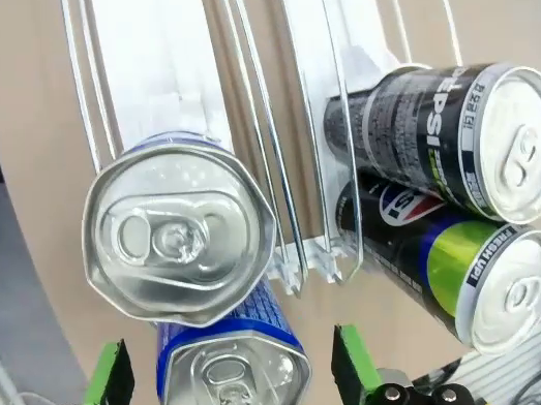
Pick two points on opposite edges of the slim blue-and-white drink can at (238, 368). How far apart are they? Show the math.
Physical size ≈ 4.7 cm
Endpoints: (159, 402), (299, 343)
Size in the image = √((299 - 159)² + (402 - 343)²) = 152 px
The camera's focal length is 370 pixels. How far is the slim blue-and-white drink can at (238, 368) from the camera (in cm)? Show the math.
Distance from the camera = focal length × physical size / size in the image = 370 × 4.7 / 152 = 11.4 cm
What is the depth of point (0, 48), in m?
0.191
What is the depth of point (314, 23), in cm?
20.4
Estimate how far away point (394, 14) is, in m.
0.209
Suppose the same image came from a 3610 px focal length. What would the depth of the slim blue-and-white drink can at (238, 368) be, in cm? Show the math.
Distance from the camera = focal length × physical size / size in the image = 3610 × 4.7 / 152 = 111.6 cm
